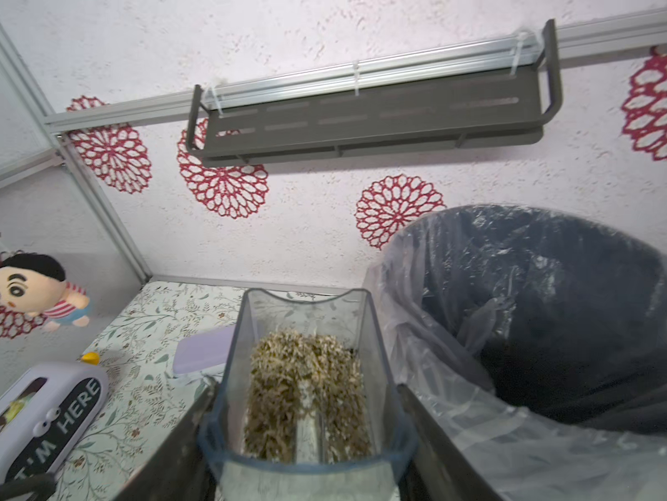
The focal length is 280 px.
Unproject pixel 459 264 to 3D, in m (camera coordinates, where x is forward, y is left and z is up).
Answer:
(0.357, -0.150, -0.015)

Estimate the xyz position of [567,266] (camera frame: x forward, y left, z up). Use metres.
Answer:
(0.313, -0.239, -0.015)

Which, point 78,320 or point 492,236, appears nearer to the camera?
point 492,236

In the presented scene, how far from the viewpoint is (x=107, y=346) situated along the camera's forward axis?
1.993 ft

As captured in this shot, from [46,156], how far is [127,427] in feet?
1.85

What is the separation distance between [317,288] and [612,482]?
554 millimetres

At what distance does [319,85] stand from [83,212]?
2.198 feet

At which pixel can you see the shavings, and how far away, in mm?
(300, 368), 118 mm

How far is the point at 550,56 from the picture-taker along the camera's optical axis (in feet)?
1.06

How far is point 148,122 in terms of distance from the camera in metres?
0.54

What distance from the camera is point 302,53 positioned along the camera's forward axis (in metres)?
0.42

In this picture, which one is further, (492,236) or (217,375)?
(217,375)

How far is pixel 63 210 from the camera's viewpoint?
60.7 cm

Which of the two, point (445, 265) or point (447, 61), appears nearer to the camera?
point (445, 265)

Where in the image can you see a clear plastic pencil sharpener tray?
(300, 310)

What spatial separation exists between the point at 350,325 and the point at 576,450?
0.15 meters

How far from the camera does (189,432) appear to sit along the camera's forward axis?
7.2 cm

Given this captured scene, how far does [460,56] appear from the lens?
371mm

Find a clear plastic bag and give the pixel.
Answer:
[560,304]

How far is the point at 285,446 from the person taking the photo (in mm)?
104
